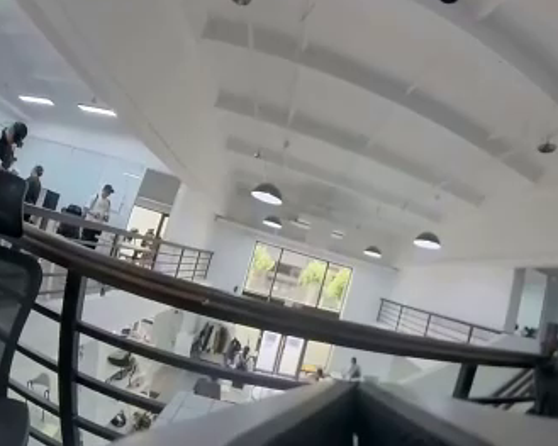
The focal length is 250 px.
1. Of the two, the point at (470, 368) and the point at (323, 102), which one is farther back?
point at (323, 102)
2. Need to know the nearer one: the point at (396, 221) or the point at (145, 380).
point at (145, 380)
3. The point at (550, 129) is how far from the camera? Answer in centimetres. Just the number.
206
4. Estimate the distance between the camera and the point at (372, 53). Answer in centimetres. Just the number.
264
